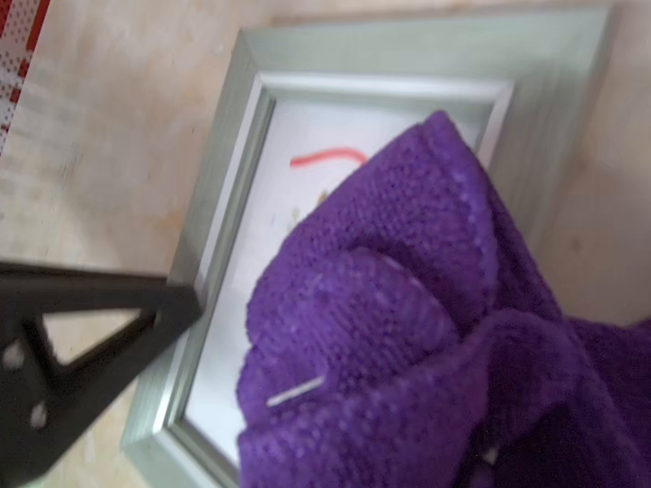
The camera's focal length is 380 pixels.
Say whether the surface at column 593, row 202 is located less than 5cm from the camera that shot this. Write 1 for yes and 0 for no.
0

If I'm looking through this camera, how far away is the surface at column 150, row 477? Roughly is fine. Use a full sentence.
The distance from the camera to the surface at column 150, row 477 comes out to 17cm.

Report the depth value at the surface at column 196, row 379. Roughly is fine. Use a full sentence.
The surface at column 196, row 379 is at a depth of 17cm.

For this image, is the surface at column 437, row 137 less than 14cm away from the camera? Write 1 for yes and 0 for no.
1

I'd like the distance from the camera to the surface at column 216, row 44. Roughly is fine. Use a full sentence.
The surface at column 216, row 44 has a depth from the camera of 21cm.

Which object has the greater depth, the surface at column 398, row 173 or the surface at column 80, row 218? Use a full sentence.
Measured from the camera, the farther of the surface at column 398, row 173 and the surface at column 80, row 218 is the surface at column 80, row 218.

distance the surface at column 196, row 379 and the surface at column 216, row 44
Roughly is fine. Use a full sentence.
Measured in 3D, the distance from the surface at column 196, row 379 to the surface at column 216, row 44 is 16cm.

